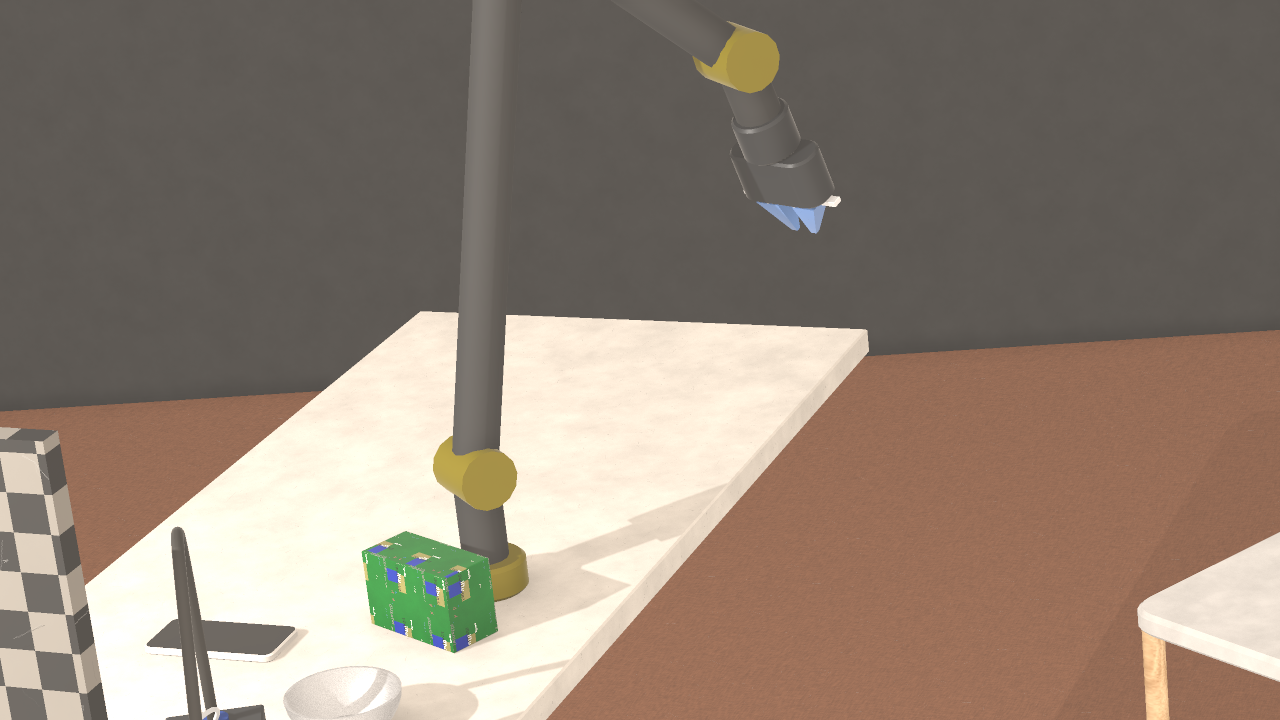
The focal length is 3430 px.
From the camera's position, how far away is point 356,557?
138.88 inches

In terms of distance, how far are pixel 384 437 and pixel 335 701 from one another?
699 mm

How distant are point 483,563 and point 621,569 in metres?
0.193

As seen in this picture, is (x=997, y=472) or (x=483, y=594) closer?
(x=483, y=594)

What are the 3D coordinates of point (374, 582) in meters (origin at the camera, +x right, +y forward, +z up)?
(-0.259, 3.342, -0.217)

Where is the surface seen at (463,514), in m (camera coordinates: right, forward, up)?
(-0.174, 3.374, -0.152)

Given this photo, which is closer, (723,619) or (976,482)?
(723,619)

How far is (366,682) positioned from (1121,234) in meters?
3.360

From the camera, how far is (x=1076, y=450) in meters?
5.894

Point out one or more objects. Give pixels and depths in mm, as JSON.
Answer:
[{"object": "phone", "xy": [228, 640], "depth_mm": 3347}]

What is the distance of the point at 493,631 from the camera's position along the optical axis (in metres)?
3.317

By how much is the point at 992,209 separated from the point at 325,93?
1.249 metres

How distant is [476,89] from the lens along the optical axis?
325.8 centimetres

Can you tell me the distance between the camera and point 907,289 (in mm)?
6371

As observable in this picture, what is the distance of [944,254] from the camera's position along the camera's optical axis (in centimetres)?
634.0

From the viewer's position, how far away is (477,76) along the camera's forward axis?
3254mm

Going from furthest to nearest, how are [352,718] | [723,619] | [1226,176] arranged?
[1226,176]
[723,619]
[352,718]

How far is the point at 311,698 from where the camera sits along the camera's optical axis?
3.169 metres
